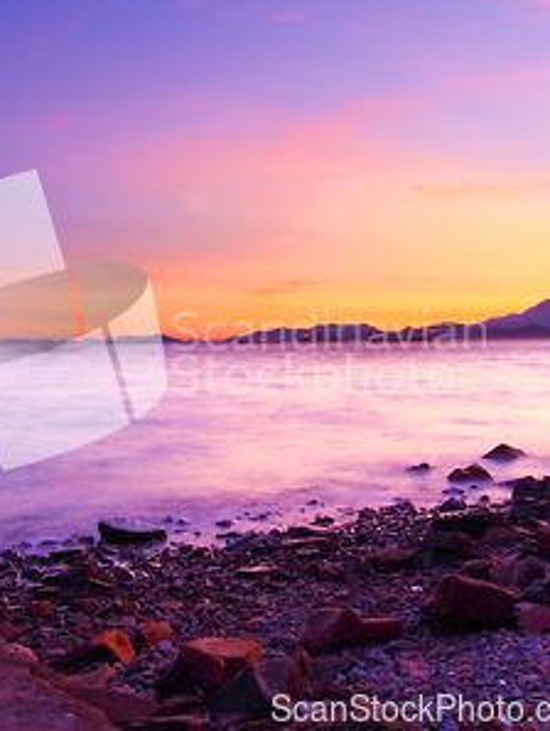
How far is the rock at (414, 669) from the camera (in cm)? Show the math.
Endpoints: (394, 667), (430, 669)
Physical span ≈ 30.2 cm
Span in pixels = √((430 − 394)² + (669 − 667)²) = 36 px
Focal length ≈ 720 px
Distance from the camera = focal length × physical span ÷ span in pixels = 720 × 30.2 ÷ 36 = 604.0 cm
